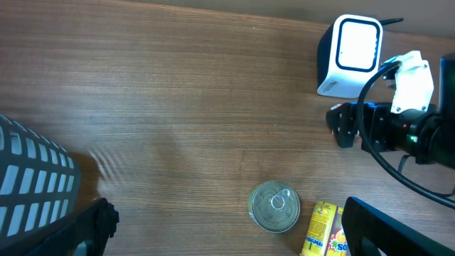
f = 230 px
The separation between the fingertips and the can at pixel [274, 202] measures 273 millimetres.
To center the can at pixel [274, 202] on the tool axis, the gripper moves 70 millimetres to the right and 181 millimetres down.
